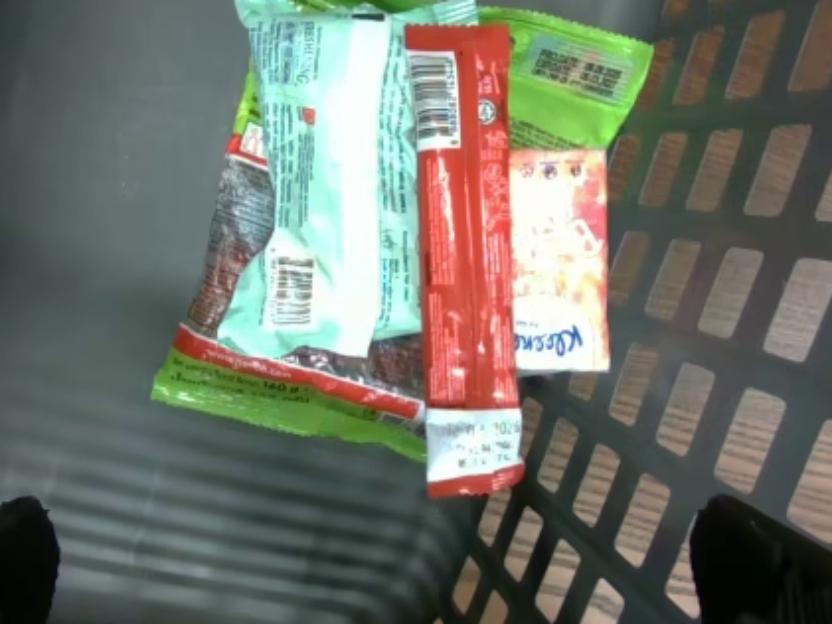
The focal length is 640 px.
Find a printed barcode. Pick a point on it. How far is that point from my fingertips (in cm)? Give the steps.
Where the fingertips would meet: pixel (371, 531), depth ≈ 9.5 cm
Printed barcode: pixel (435, 72), depth ≈ 19.9 cm
Ahead = object depth - fingertip depth = 19.9 - 9.5 = 10.4 cm
Right of the fingertips ≈ 1.9 cm
Down from the fingertips ≈ -10.6 cm
Total distance = sqrt(ahead^2 + right^2 + down^2) = sqrt(10.4^2 + 1.9^2 + (-10.6)^2) = 15.0 cm
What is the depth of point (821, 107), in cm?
16.1
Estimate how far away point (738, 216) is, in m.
0.178
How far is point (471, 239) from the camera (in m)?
0.198
